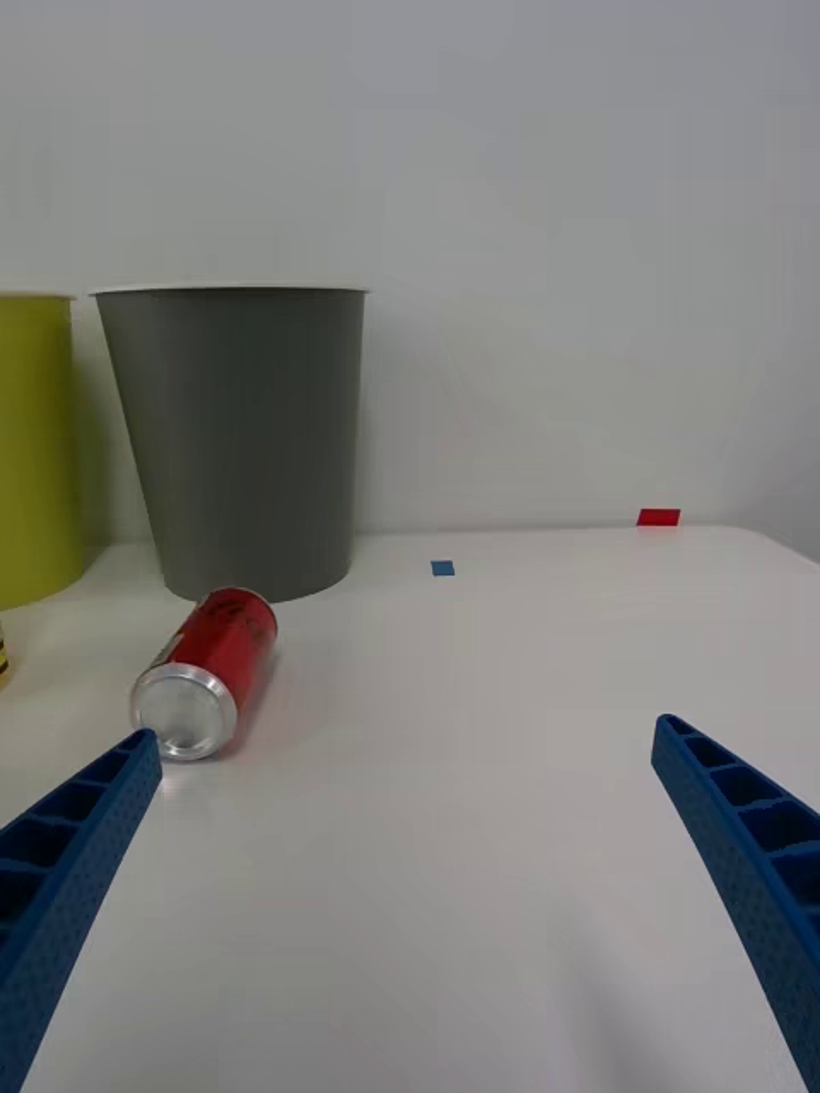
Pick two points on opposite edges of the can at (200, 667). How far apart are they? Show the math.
Physical size ≈ 4.9 cm
Opposite edges: (169, 642), (245, 703)
Size in the image = √((245 - 169)² + (703 - 642)²) = 97 px
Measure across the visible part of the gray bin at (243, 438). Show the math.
Physical size ≈ 16.6 cm
Opposite edges: (132, 444), (354, 444)
Size in the image = 354 - 132 = 222 px
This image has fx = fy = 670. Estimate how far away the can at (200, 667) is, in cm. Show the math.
Depth = focal length · physical size / size in the image = 670 · 4.9 / 97 = 33.8 cm
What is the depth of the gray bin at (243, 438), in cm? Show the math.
Depth = focal length · physical size / size in the image = 670 · 16.6 / 222 = 50.1 cm
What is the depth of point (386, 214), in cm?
59.0
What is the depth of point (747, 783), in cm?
12.6
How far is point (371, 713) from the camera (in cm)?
37.1
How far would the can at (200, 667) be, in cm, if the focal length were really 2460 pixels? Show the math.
Depth = focal length · physical size / size in the image = 2460 · 4.9 / 97 = 124.3 cm
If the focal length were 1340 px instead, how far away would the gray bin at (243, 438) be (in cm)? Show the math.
Depth = focal length · physical size / size in the image = 1340 · 16.6 / 222 = 100.2 cm
